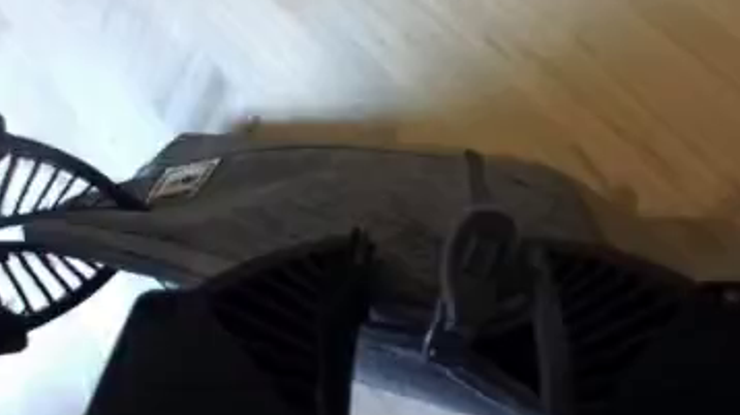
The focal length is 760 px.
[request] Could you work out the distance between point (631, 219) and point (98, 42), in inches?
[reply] 12.3 in
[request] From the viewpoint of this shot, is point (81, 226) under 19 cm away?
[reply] no
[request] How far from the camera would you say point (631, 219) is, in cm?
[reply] 24.5 cm
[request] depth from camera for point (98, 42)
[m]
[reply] 0.427 m
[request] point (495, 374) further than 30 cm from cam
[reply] no
